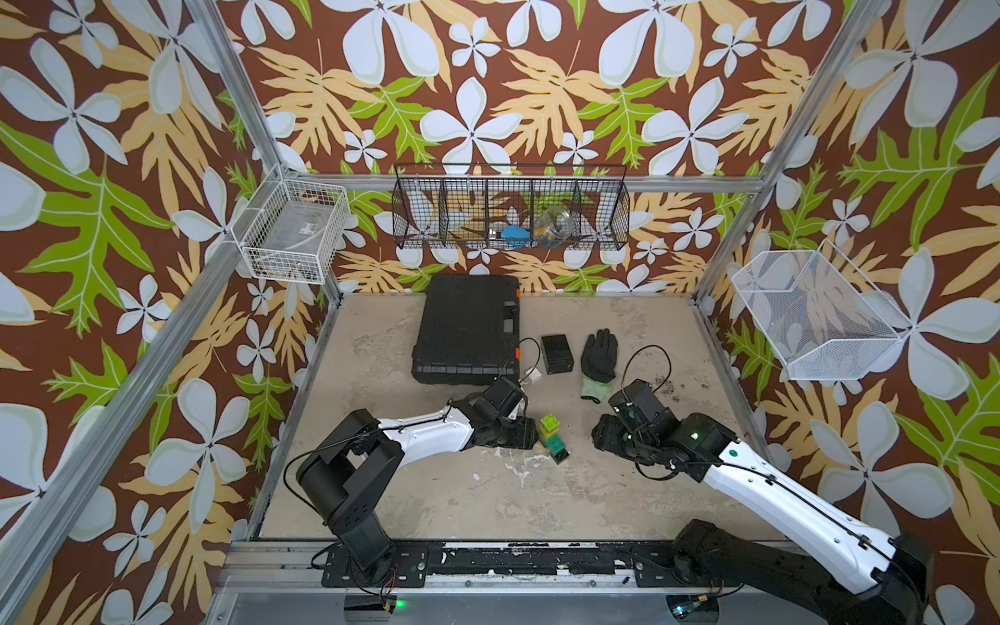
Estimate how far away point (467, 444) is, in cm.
64.6
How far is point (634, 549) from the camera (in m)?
0.773
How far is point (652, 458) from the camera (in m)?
0.556
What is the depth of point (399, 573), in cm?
74.1
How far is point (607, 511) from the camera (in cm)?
82.6
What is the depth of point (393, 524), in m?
0.809
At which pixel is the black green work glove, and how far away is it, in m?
(599, 359), 1.059 m
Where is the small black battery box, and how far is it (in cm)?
(559, 359), 101.3 cm
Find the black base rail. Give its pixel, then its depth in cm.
(361, 564), 62.2 cm
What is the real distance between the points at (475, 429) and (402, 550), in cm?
34.4
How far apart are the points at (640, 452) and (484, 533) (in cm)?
38.7
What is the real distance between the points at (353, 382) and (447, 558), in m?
0.503
